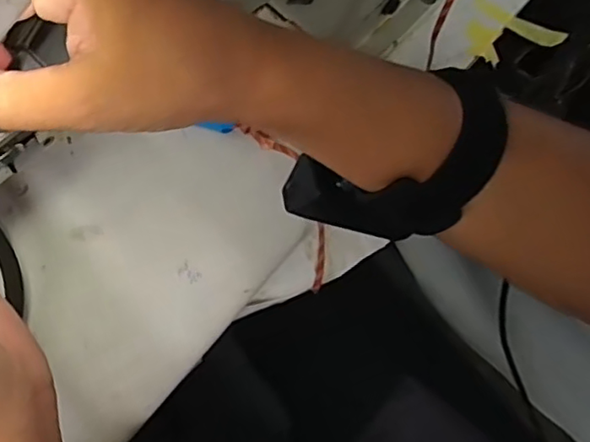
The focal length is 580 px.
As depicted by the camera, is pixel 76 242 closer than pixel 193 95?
No

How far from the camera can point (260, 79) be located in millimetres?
224

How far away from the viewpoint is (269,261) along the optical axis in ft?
1.266

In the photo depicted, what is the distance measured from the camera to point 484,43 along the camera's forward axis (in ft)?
1.676

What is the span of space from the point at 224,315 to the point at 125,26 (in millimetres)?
214

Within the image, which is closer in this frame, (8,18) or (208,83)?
(8,18)

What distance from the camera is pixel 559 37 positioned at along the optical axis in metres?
0.511

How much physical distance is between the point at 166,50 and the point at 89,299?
0.664 feet

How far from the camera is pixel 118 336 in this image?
1.160 ft

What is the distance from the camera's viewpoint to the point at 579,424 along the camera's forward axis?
0.886 metres

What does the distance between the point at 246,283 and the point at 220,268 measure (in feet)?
0.061

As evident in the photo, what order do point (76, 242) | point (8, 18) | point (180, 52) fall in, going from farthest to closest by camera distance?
point (76, 242) > point (180, 52) > point (8, 18)

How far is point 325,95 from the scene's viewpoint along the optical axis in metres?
0.237

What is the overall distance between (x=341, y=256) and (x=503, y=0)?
28.6 centimetres

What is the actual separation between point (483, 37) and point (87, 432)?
0.427 m

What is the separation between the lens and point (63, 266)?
1.170ft

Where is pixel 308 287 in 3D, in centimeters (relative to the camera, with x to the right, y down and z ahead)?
(0.6, 4.1, 41.0)

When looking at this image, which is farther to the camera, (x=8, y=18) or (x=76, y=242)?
(x=76, y=242)

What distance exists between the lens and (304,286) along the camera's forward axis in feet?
1.344

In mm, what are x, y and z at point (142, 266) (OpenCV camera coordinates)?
(-98, 27, 368)

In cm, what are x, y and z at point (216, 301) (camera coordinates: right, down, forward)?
(-5.1, 4.7, 37.2)

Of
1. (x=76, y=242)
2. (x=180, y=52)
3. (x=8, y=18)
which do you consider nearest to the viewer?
(x=8, y=18)

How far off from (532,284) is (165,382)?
201 millimetres
